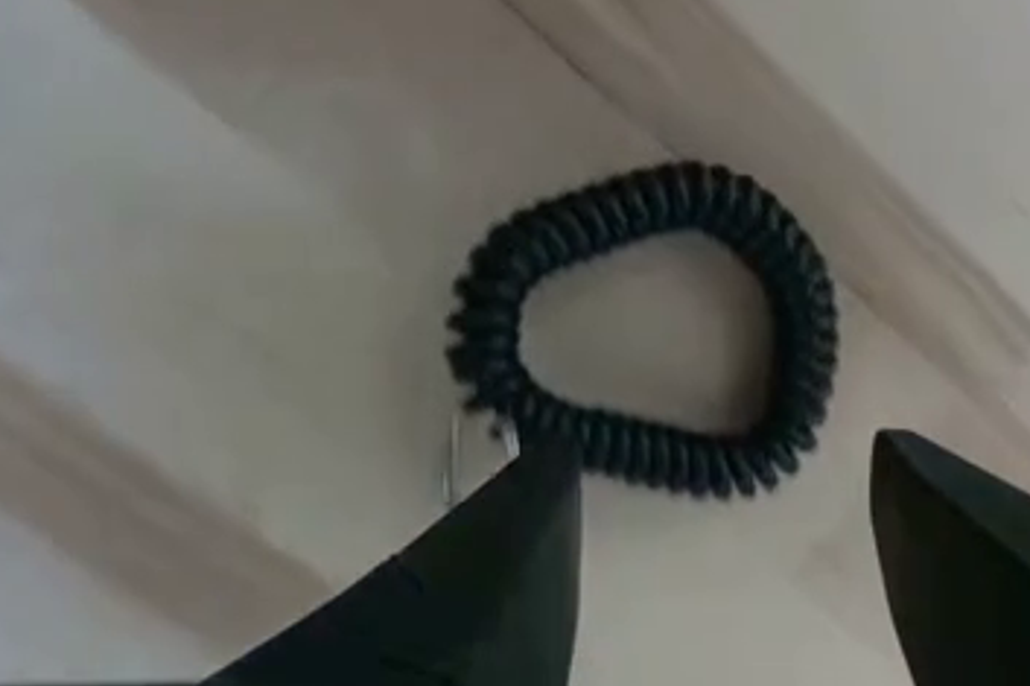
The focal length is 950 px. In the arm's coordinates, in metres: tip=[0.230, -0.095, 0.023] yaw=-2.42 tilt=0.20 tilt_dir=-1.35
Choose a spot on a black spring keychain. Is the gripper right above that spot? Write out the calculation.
Black spring keychain: at (646, 357)
Going straight down, the gripper lands at: (695, 387)
Error right in the picture: about -0.007 m
Error up in the picture: about 0.005 m
Picture right, in the arm's axes = (cos(yaw), sin(yaw)) = (cos(-2.42), sin(-2.42)) = (-0.751, -0.661)
Picture up, in the arm's axes = (-sin(yaw), cos(yaw)) = (0.661, -0.751)
Move = error right * picture right + error up * picture up = -0.007 * (-0.751, -0.661) + 0.005 * (0.661, -0.751) = (0.009, 0.001) m
Target = tip + move = (0.230, -0.095) + (0.009, 0.001) = (0.239, -0.094) m
Length of the move = sqrt(0.009^2 + 0.001^2) = 0.009 m
Lined up (within 0.02 m)? 0.009 < 0.02, so yes
